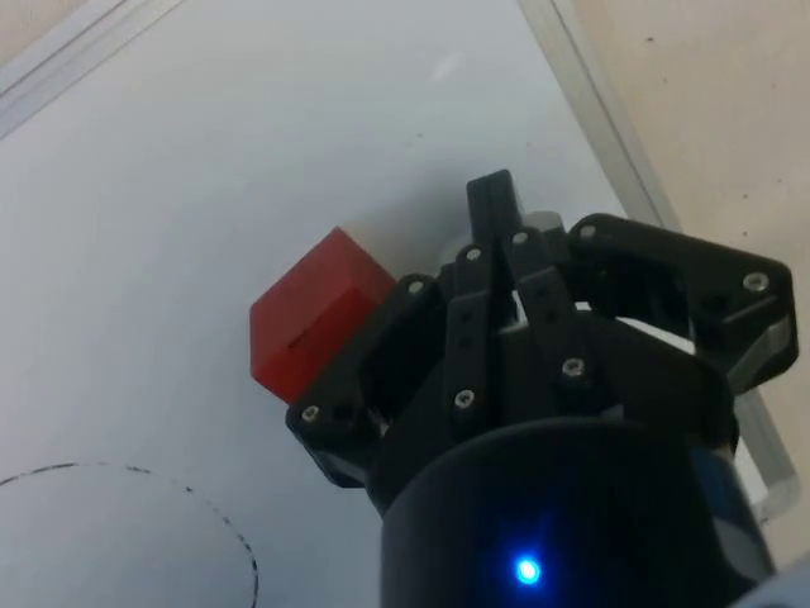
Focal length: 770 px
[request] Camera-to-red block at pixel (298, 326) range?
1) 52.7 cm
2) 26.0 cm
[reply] 2) 26.0 cm
